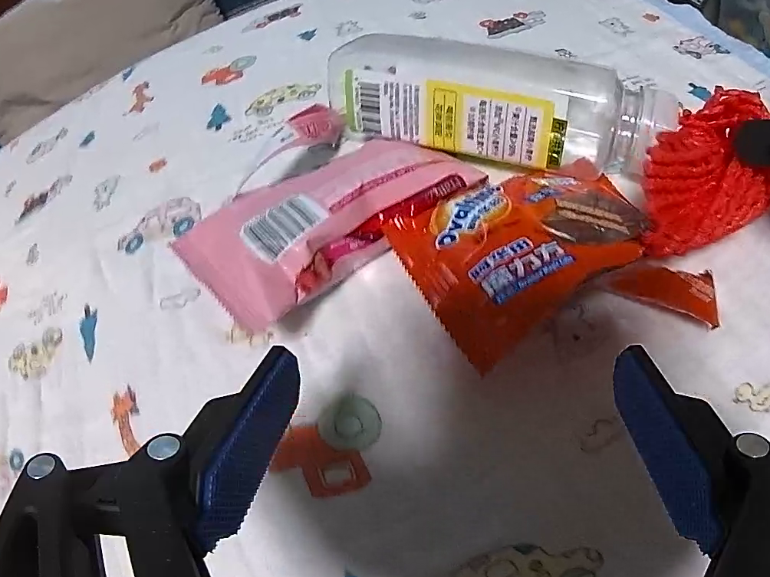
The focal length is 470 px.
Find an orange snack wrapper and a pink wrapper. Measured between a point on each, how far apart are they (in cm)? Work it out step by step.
Orange snack wrapper: at (498, 257), depth ≈ 14.2 cm
Pink wrapper: at (276, 247), depth ≈ 16.4 cm
Difference across the image ≈ 7.8 cm
Depth difference = 16.4 - 14.2 = 2.2 cm
Distance = √(difference across the image² + depth difference²) = √(7.8² + 2.2²) = 8.1 cm
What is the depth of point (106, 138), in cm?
28.3
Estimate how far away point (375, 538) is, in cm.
12.4
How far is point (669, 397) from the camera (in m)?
0.09
